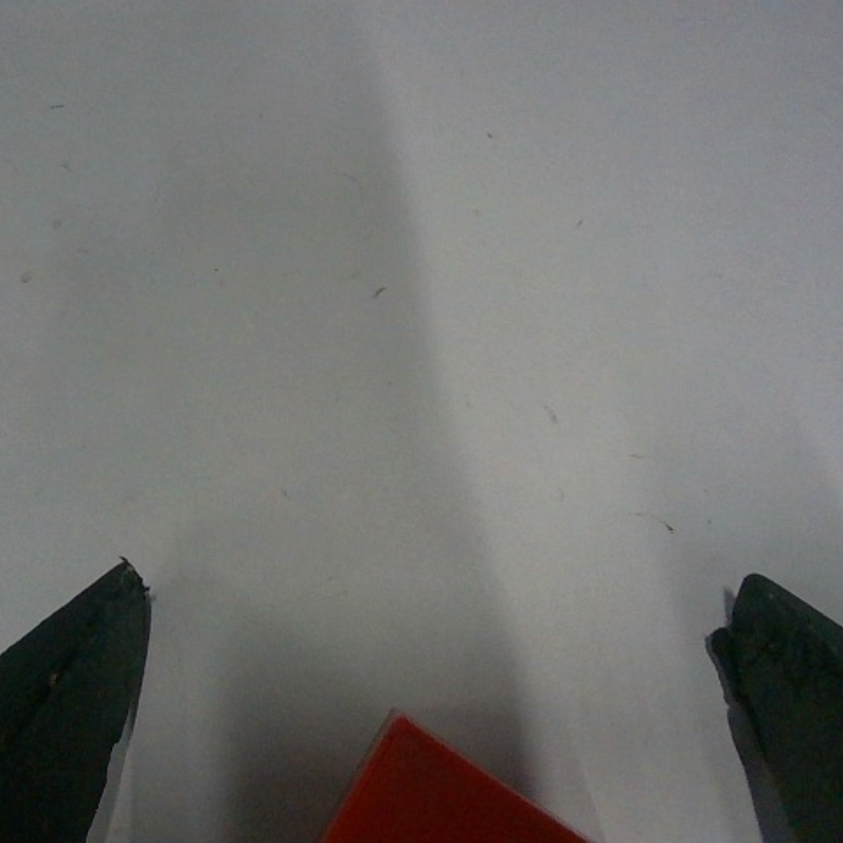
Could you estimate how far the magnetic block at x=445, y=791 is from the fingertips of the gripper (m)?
0.031
